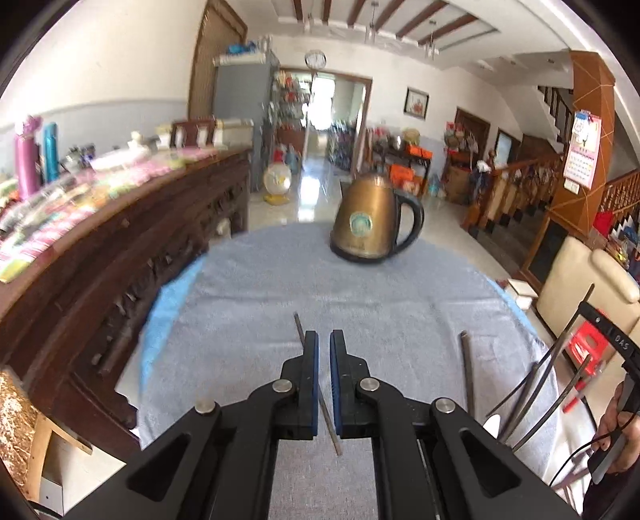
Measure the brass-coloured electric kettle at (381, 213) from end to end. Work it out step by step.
Physical span ≈ 19.0 cm
Opposite edges: (361, 261), (393, 187)
Apparent span = sqrt((393 - 361)^2 + (261 - 187)^2) = 81 px
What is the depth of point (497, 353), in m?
0.39
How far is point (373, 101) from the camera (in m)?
3.65
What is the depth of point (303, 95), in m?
3.63
